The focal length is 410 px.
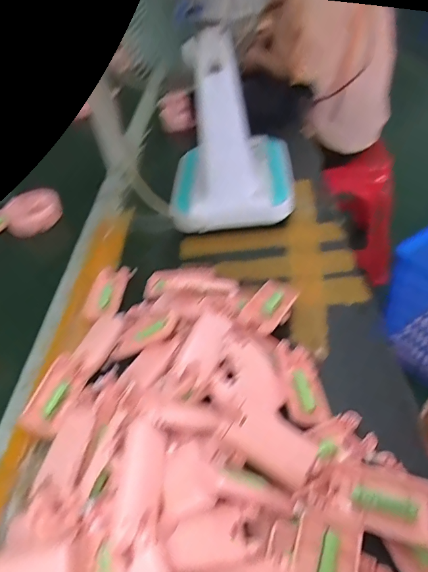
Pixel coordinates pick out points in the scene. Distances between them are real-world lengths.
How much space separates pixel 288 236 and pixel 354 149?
732 millimetres

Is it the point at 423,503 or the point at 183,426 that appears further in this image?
the point at 183,426

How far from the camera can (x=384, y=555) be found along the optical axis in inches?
12.32

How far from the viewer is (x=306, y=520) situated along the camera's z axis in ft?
1.045

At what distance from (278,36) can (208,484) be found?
43.28 inches

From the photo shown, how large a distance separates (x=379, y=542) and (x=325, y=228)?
0.421 m

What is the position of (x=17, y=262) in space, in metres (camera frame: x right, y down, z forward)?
(-0.418, -0.050, 0.866)

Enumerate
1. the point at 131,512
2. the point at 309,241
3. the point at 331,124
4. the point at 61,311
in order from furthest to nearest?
the point at 331,124 > the point at 309,241 > the point at 61,311 > the point at 131,512

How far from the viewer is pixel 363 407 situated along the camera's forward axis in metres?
0.625

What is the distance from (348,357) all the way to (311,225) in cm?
20.7

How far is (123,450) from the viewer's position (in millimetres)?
345

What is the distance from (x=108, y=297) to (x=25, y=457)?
0.233 m

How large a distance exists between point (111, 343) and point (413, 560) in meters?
0.370

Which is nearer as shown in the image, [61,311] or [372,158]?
[61,311]

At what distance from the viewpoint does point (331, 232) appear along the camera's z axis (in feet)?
2.022

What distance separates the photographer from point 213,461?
1.168 ft

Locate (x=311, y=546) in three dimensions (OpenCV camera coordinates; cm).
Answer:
(7.5, 19.8, 31.0)

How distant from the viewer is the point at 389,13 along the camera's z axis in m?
1.047

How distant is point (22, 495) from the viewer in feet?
1.258

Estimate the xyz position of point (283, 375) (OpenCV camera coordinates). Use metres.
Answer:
(0.074, 0.095, 0.434)

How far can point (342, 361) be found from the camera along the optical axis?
23.97 inches

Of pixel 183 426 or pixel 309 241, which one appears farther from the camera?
pixel 309 241

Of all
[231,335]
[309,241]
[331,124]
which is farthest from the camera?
[331,124]
